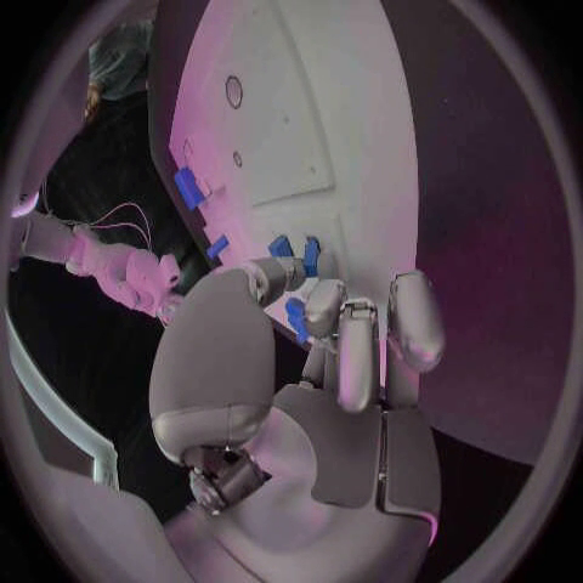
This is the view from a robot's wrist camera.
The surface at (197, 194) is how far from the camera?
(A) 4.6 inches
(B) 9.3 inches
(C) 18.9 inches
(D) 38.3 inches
B
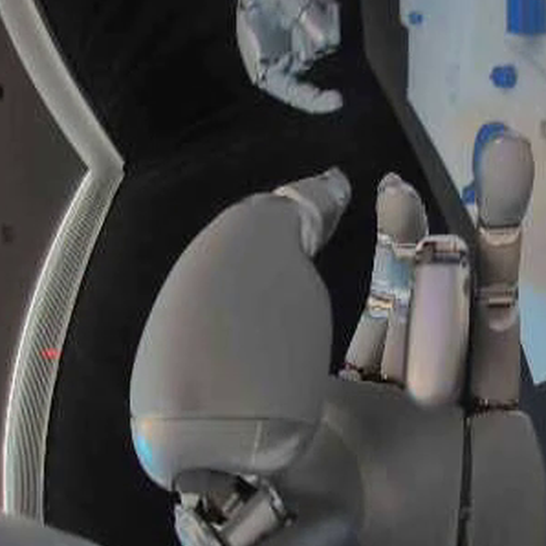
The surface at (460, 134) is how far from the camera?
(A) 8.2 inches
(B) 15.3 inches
A
